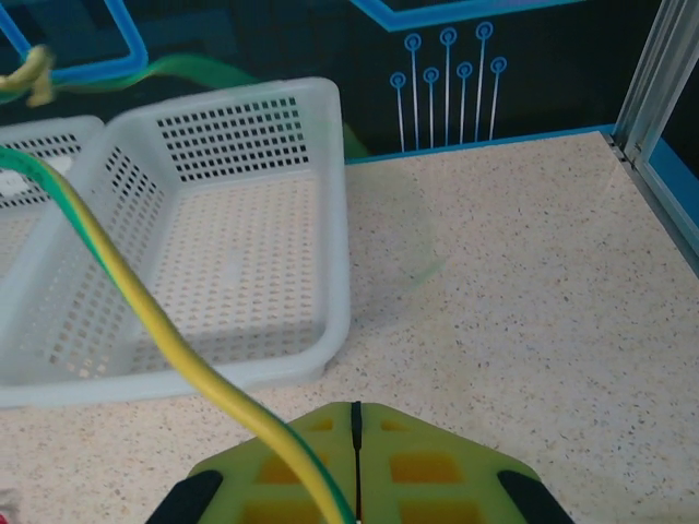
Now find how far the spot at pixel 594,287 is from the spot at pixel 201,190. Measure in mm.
About 444 millimeters.
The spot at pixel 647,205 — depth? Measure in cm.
About 42.0 centimeters.
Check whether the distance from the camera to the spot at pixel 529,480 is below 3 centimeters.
No.
